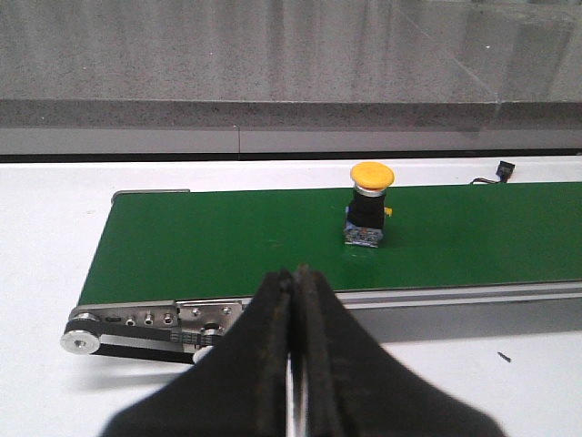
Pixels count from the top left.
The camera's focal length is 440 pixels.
Question: Can you estimate how wide the yellow button actually is?
Answer: 3.6 cm

Question: I need the actual distance from the green conveyor belt @ (170, 245) to the yellow button @ (370, 175), not the on-screen one.
Answer: 19.2 cm

